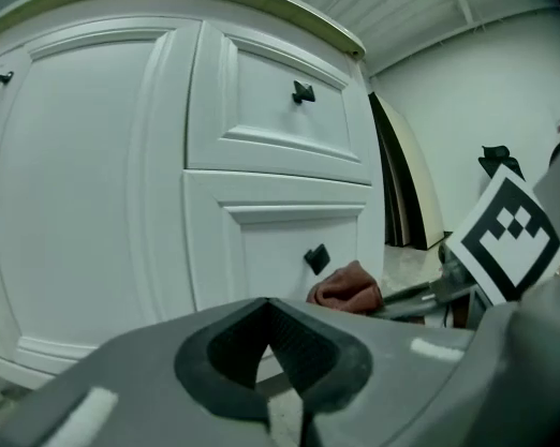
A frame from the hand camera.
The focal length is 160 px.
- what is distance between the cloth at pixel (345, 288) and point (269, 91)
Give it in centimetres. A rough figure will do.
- 25 cm
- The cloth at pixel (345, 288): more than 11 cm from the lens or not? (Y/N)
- Y
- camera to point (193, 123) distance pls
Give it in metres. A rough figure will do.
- 0.13 m
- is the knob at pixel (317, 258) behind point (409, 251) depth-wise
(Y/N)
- N
